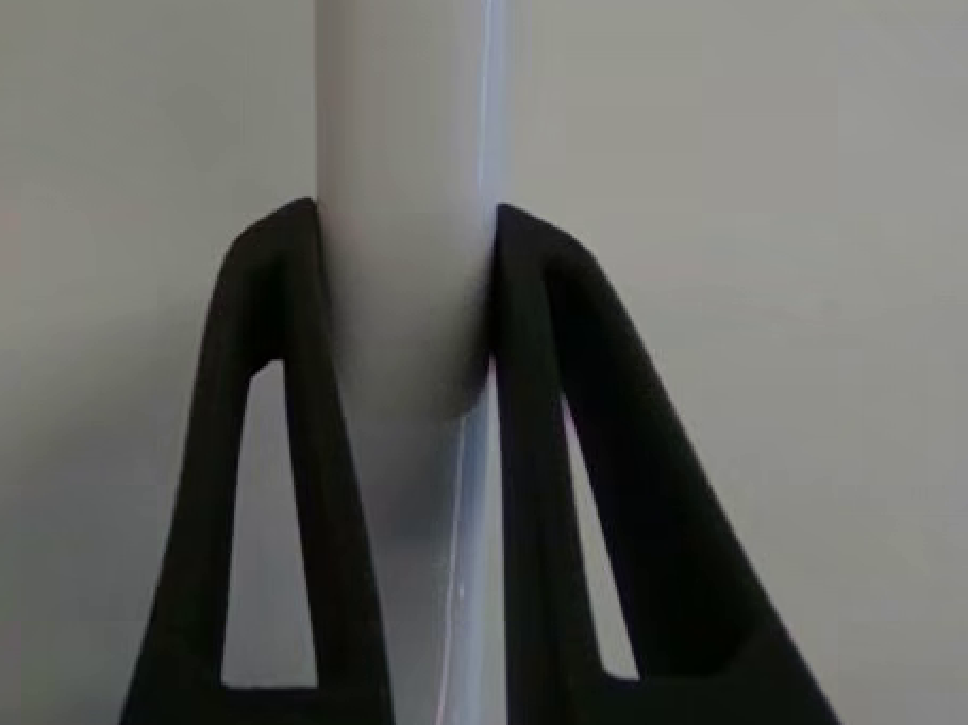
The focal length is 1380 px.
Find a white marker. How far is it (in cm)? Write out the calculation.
Pixel: (409, 64)
Edges: (322, 216), (494, 220)
Span in pixels = sqrt((494 - 322)^2 + (220 - 216)^2) = 172 px
Actual span: about 1.4 cm
Distance = focal length * actual span / span in pixels = 1380 * 1.4 / 172 = 11.2 cm
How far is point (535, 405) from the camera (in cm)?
9.8
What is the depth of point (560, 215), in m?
0.17
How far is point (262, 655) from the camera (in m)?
0.15
